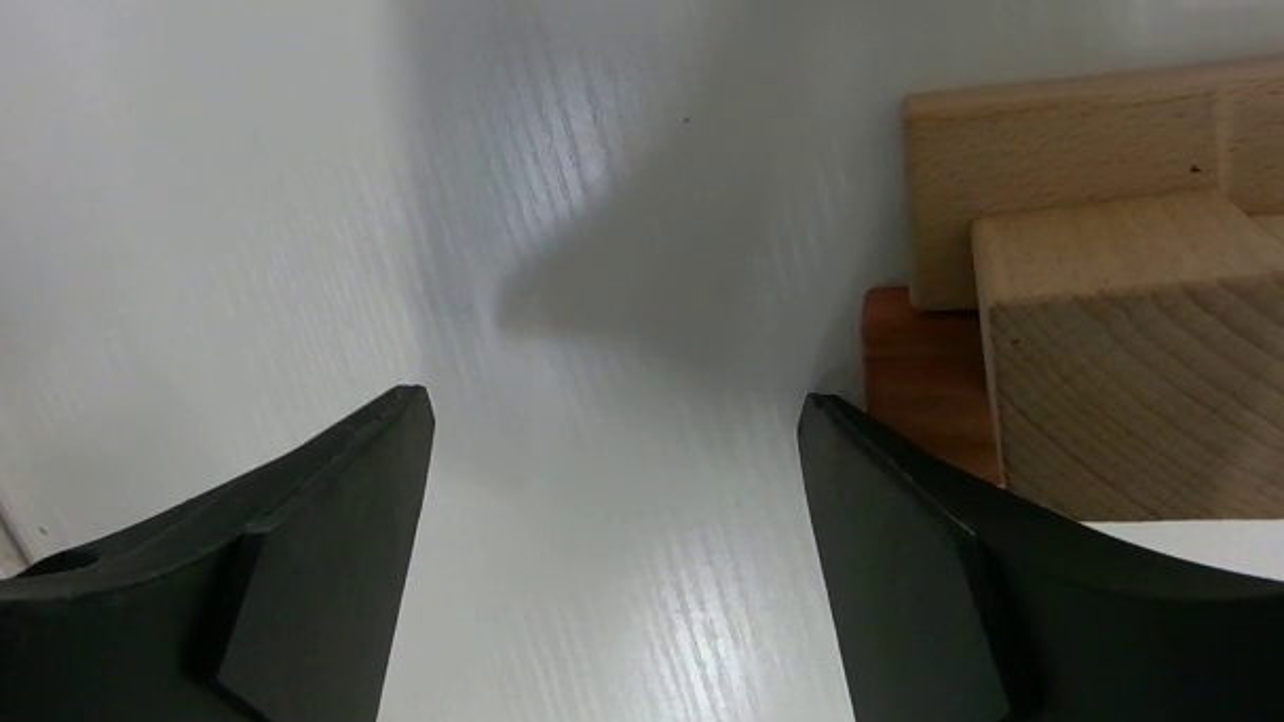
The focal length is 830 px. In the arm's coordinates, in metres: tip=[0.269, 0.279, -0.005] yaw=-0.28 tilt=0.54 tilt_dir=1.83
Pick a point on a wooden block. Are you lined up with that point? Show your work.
Wooden block: pixel (1130, 313)
Where the gripper would land: (628, 384)
Offset right in the image ≈ 0.068 m
Offset up in the image ≈ 0.041 m
Image right, in the arm's axes = (cos(yaw), sin(yaw)) = (cos(-0.28), sin(-0.28)) = (0.961, -0.276)
Image up, in the arm's axes = (-sin(yaw), cos(yaw)) = (0.276, 0.961)
Move = offset right × image right + offset up × image up = 0.068 × (0.961, -0.276) + 0.041 × (0.276, 0.961) = (0.077, 0.021) m
Target = tip + move = (0.269, 0.279) + (0.077, 0.021) = (0.346, 0.300) m
Distance to move = √(0.077² + 0.021²) = 0.080 m
Lined up (within 0.02 m)? 0.080 ≥ 0.02, so no
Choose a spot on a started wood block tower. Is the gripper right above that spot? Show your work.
Started wood block tower: pixel (1094, 212)
Where the gripper would land: (628, 384)
Offset right in the image ≈ 0.069 m
Offset up in the image ≈ 0.046 m
Image right, in the arm's axes = (cos(yaw), sin(yaw)) = (cos(-0.28), sin(-0.28)) = (0.961, -0.276)
Image up, in the arm's axes = (-sin(yaw), cos(yaw)) = (0.276, 0.961)
Move = offset right × image right + offset up × image up = 0.069 × (0.961, -0.276) + 0.046 × (0.276, 0.961) = (0.079, 0.025) m
Target = tip + move = (0.269, 0.279) + (0.079, 0.025) = (0.348, 0.304) m
Distance to move = √(0.079² + 0.025²) = 0.083 m
Lined up (within 0.02 m)? 0.083 ≥ 0.02, so no
